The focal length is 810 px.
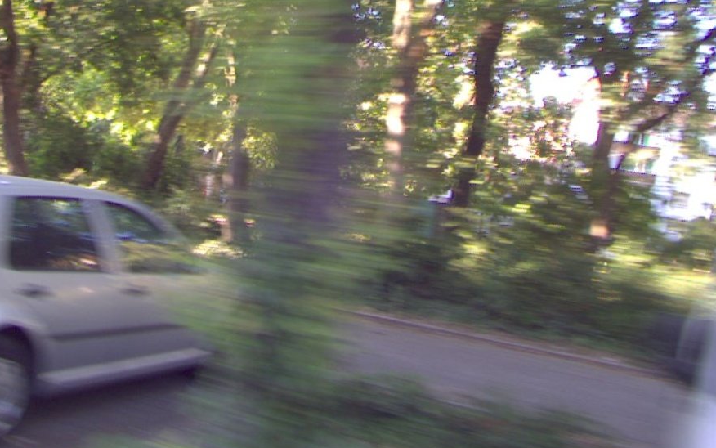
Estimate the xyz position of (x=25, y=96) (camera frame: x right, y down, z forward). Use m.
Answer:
(-7.69, -2.84, 17.79)

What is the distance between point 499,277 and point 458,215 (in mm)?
2271

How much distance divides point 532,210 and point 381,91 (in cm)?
1028

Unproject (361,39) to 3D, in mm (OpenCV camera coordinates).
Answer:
(7, -606, 2782)

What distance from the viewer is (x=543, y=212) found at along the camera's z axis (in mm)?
13228

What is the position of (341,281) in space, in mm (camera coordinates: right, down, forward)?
(-55, 166, 2438)

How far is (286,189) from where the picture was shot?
2.78 m

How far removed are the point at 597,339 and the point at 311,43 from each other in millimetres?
8355

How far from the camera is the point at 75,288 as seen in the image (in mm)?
4562

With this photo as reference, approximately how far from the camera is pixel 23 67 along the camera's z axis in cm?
1483

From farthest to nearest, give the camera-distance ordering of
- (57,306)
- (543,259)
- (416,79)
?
(543,259), (416,79), (57,306)

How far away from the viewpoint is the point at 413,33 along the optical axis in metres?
2.77

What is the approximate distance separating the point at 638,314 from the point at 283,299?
26.5ft

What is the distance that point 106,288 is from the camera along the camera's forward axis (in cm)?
482

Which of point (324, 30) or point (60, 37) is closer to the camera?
point (324, 30)

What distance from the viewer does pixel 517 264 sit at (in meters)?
10.6

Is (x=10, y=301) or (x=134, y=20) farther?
(x=134, y=20)

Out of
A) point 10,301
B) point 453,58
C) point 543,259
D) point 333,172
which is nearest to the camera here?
point 333,172

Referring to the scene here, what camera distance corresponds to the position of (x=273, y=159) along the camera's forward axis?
270 centimetres

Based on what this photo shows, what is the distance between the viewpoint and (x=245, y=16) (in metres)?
2.63

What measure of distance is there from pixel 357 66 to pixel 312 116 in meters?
0.33

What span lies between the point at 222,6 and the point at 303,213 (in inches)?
28.4

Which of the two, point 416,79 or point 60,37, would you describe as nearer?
point 416,79
